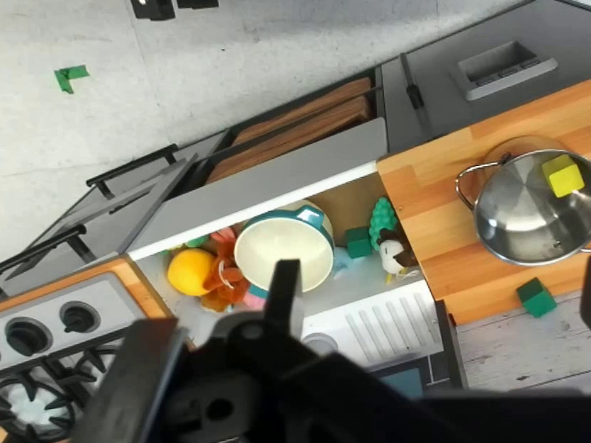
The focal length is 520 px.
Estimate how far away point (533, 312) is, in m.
0.636
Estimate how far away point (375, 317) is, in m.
0.677
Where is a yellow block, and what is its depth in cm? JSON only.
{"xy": [560, 169], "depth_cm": 54.0}
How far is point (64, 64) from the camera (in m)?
1.106
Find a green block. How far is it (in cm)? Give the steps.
Position in the image: (536, 298)
Opposite edges: (526, 283), (545, 313)
Size in pixels = √((545 − 526)² + (313 − 283)²) = 36 px
Actual size ≈ 4.2 cm
Depth = focal length × actual size / size in pixels = 520 × 4.2 / 36 = 60.7 cm
